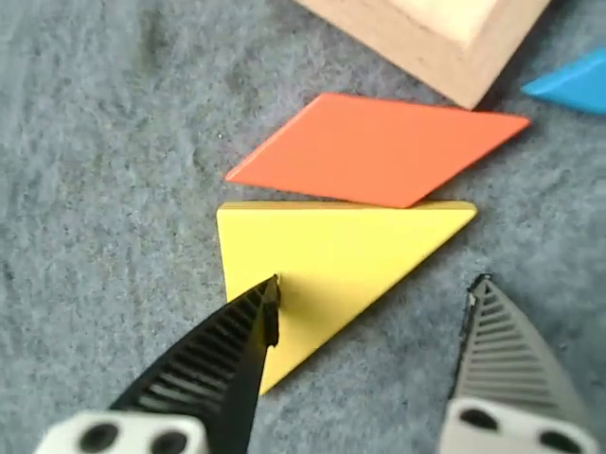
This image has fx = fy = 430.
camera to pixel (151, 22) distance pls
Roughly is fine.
Pixel (151, 22) sits about 11 cm away.
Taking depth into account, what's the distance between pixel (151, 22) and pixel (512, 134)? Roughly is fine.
Just about 10 cm.
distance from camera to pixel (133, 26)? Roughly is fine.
11 cm.
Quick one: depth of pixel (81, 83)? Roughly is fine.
Roughly 12 cm.
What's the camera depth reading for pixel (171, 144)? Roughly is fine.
I'd estimate 12 cm.
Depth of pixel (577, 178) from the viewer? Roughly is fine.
It's roughly 11 cm from the lens.
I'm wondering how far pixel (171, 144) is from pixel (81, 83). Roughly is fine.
About 3 cm apart.
